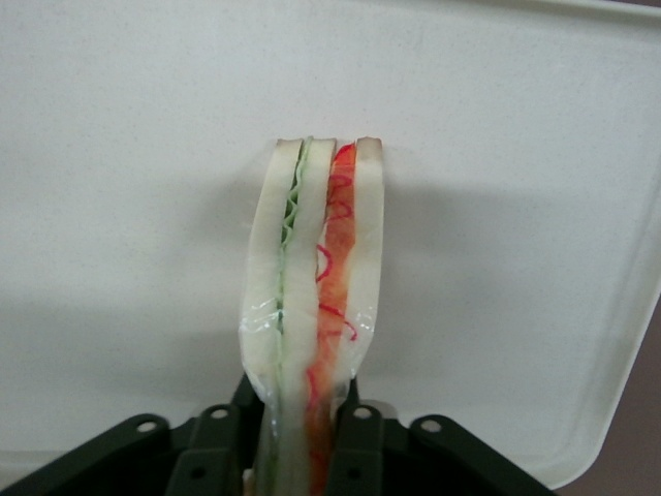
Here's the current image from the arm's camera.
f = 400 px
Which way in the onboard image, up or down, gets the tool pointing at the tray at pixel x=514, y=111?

up

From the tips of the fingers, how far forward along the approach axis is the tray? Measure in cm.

4.0 centimetres

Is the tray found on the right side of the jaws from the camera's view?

yes

